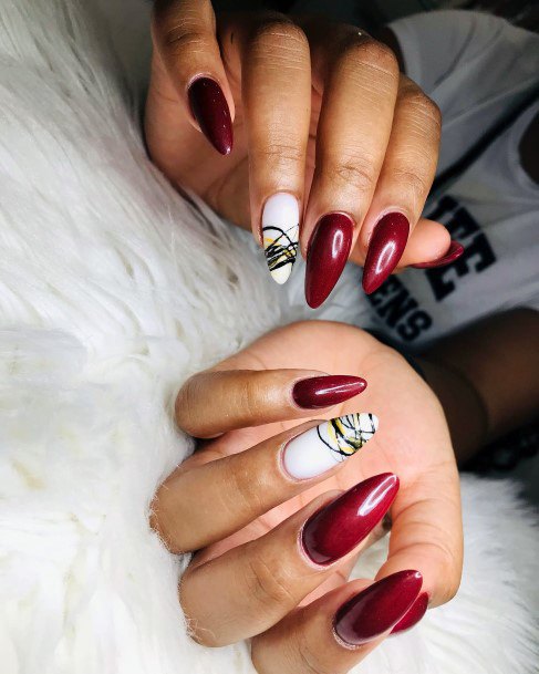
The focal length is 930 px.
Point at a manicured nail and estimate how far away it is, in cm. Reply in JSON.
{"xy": [328, 444], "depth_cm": 19.7}
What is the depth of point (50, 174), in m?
0.235
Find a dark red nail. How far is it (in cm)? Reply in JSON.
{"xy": [349, 518], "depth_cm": 19.4}
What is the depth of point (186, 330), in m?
0.243
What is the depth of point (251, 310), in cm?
26.9
